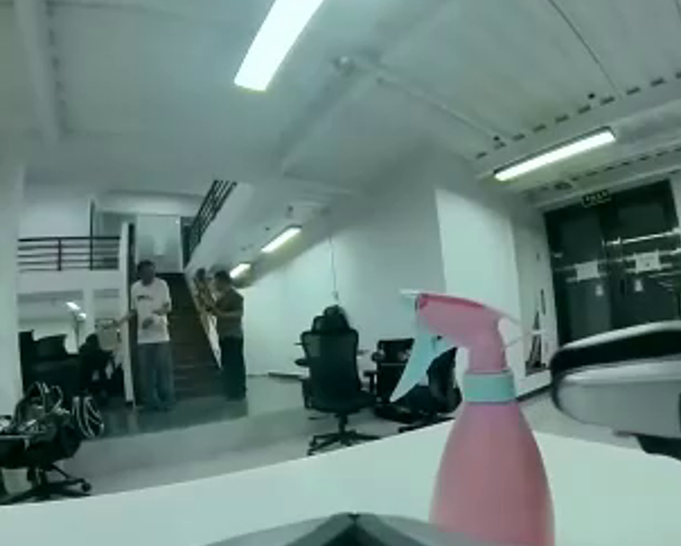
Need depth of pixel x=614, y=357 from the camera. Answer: About 5.7 in from the camera.
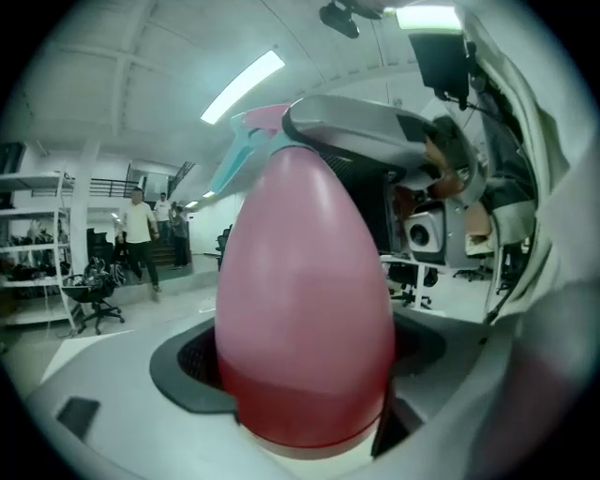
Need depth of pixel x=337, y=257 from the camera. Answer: About 2.0 in from the camera.
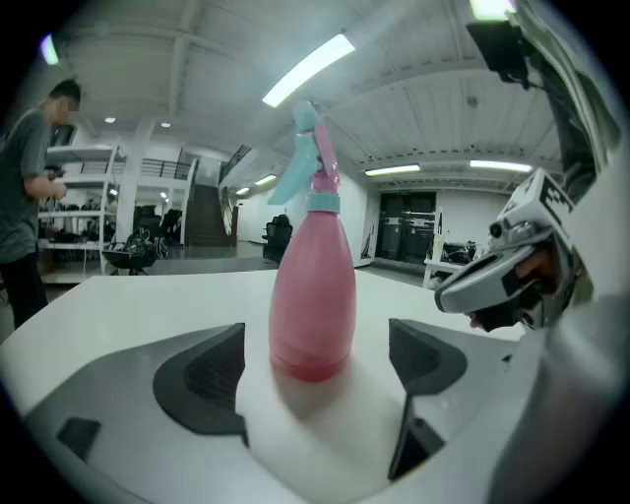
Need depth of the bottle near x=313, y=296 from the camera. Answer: About 4.4 in from the camera.
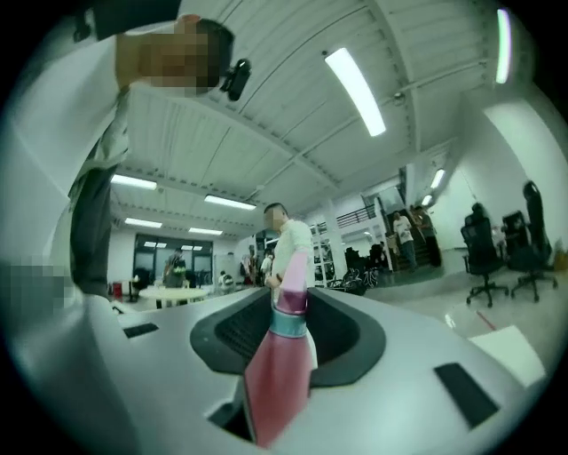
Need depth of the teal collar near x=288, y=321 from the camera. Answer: About 3.4 in from the camera.
